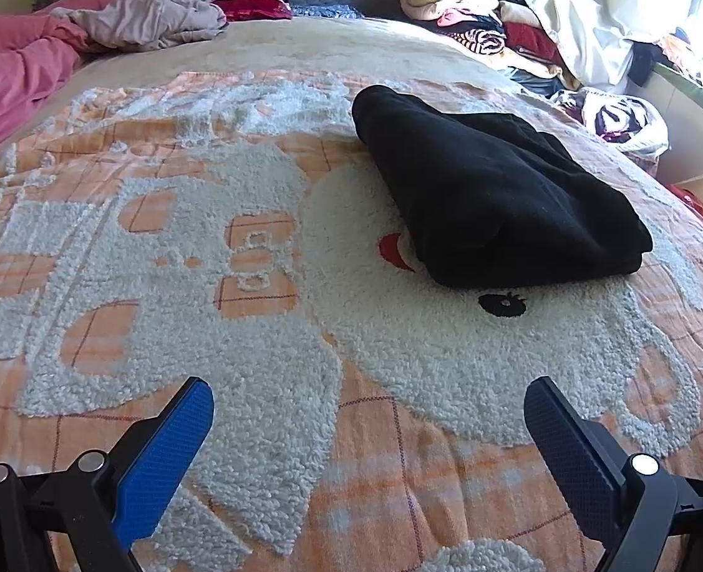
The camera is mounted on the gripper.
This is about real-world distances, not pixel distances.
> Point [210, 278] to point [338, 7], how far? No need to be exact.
~191 cm
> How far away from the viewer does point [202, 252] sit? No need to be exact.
~24 cm
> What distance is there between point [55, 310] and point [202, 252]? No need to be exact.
~11 cm
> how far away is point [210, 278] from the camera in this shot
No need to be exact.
~22 cm
